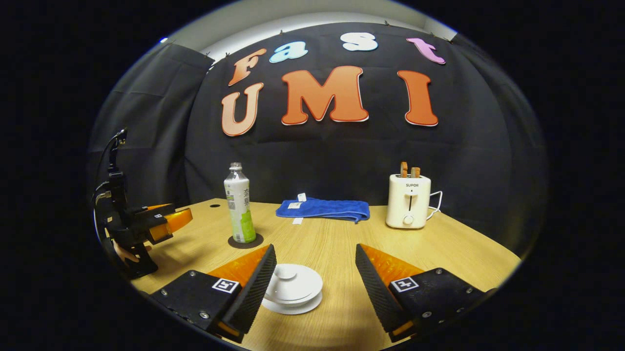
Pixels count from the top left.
| camera depth of the lid at (x=292, y=282) | 5.5in |
| pixel (x=286, y=133) distance from lens | 26.3in |
| range to the dark coaster at (x=249, y=245) | 13.1in |
| farther from lens, pixel (x=262, y=225) or pixel (x=274, y=69) | Pixel (x=274, y=69) |
| line length the dark coaster at (x=249, y=245) to pixel (x=189, y=199) | 34.4in |
| 3D distance between pixel (x=286, y=133) and the lid at (x=292, y=282) | 25.6in |
